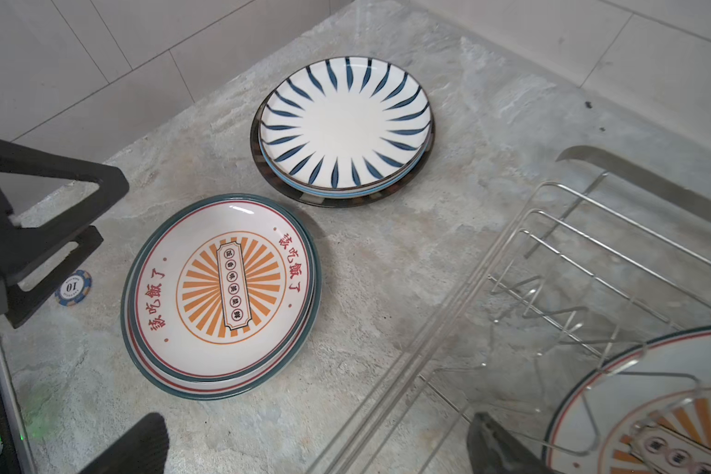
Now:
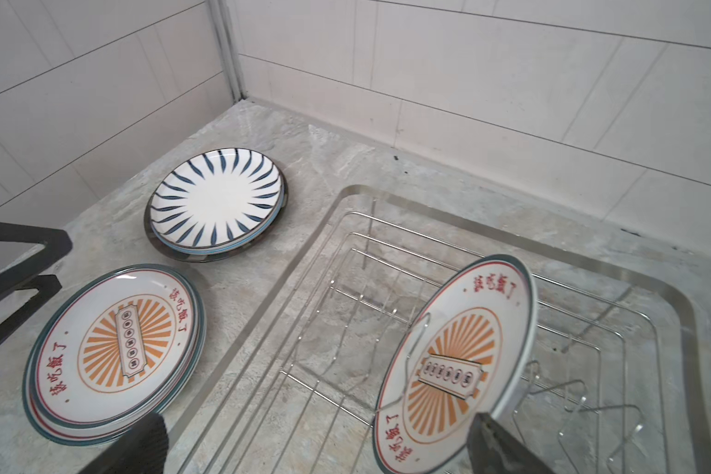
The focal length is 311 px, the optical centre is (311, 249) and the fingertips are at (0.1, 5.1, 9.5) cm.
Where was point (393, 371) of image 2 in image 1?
[570, 414]
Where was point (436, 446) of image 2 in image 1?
out of view
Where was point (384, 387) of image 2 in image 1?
[555, 432]
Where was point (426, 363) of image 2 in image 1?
[650, 435]
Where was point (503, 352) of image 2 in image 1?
out of view
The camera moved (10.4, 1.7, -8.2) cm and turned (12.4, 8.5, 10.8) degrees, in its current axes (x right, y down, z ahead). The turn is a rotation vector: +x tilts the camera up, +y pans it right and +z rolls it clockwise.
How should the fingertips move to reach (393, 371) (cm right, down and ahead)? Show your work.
Match in image 1: (570, 414)
Lens distortion: small
Corrected for the turn = (570, 414) rotated by (-12.4, -8.5, -10.8) degrees = (557, 434)
Parallax in x = 557 - 393 = 164 px
Pixels from centre = 557 - 311 = 246 px
Depth = (focal length * move right - pixels from centre * move ahead) / parallax = (311 * 10.4 - 246 * (-8.2)) / 164 = (3234.4 - (-2017.2)) / 164 = 5251.6 / 164 = 32.0 cm
Right of the camera ≈ 8.5 cm
Down from the camera ≈ 11.7 cm
Offset = (right, down, depth) - fingertips = (8.5, 11.7, 32.0) - (0.1, 5.1, 9.5) = (8.4, 6.6, 22.5) cm
Between the fingers? no
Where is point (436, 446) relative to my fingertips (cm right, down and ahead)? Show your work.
Match in image 1: out of view, so can't triangulate
Depth ≈ 20.7 cm
Right of the camera ≈ 8.3 cm
Down from the camera ≈ 12.2 cm
Offset = (right, down, depth) - fingertips = (8.3, 12.2, 20.7) - (0.1, 5.1, 9.5) = (8.2, 7.1, 11.2) cm
Between the fingers? no
